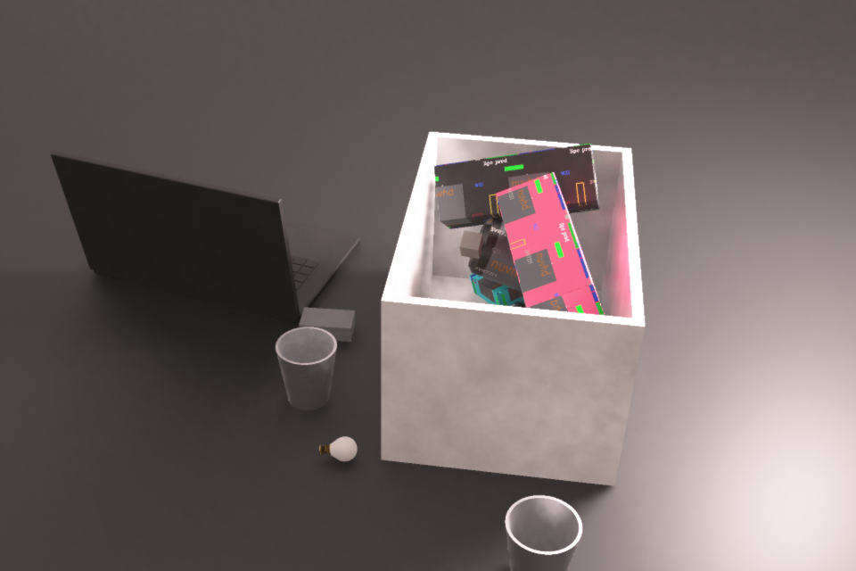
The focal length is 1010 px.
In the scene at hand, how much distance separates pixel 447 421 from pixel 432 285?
1.159 feet

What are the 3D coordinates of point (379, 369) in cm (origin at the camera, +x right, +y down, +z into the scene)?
(-6.1, 10.5, 126.6)

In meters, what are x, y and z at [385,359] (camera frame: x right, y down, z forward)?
(-0.044, 0.076, 1.054)

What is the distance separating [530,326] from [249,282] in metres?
0.456

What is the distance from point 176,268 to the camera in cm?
134.8

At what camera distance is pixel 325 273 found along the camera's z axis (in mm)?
1416

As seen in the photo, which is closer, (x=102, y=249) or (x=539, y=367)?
(x=539, y=367)

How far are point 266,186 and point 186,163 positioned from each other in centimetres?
15.8

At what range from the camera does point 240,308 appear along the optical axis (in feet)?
4.453

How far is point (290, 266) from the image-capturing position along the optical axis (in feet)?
4.167

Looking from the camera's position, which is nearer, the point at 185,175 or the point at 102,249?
the point at 102,249

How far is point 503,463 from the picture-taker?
3.664 ft

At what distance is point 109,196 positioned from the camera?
51.04 inches

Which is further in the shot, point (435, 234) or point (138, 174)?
point (435, 234)

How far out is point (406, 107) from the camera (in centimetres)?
189.2

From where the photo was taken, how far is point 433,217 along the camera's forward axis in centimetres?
137.5

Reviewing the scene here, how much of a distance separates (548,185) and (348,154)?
25.55 inches
